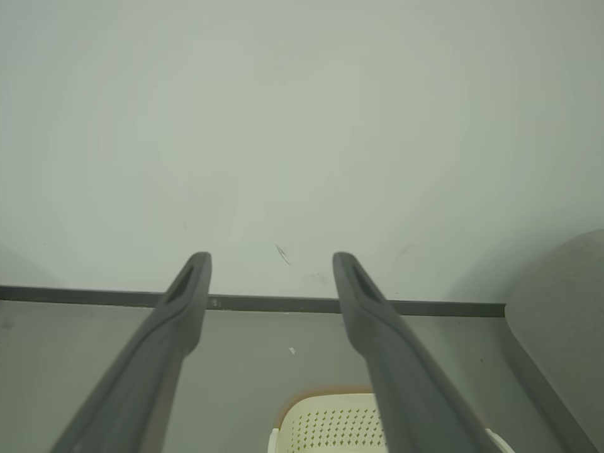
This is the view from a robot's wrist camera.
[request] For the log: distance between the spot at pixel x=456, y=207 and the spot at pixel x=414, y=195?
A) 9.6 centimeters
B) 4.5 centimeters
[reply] A
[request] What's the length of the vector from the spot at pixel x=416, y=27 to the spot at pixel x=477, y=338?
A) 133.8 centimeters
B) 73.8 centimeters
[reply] B
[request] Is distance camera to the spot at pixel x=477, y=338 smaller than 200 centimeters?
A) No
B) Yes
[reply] B
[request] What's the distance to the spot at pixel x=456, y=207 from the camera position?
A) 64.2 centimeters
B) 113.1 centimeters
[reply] A
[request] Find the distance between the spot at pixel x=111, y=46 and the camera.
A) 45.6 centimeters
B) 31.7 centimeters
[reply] A
